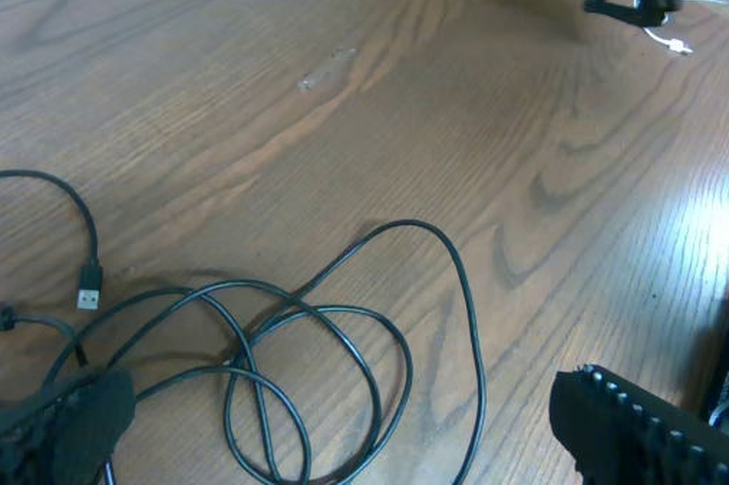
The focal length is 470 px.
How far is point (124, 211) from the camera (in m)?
0.36
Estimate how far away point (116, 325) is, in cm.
31.7
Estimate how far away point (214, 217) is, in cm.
36.7
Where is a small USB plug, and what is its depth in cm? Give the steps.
Pixel: (92, 271)
Opposite edges: (88, 310), (92, 263)
Size in the image = √((92 - 88)² + (310 - 263)²) = 47 px
True size ≈ 3.2 cm
Depth = focal length · true size / size in the image = 470 · 3.2 / 47 = 32.0 cm
